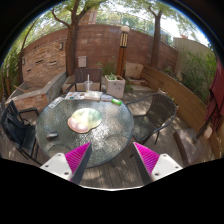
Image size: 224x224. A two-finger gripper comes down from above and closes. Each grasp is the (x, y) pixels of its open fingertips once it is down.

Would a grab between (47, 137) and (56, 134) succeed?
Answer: No

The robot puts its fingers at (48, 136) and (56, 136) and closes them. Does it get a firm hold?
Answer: No

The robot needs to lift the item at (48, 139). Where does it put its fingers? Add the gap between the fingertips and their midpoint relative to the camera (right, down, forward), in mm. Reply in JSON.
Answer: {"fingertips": [[48, 141], [54, 130]], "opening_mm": 90, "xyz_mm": [-384, 153, 442]}

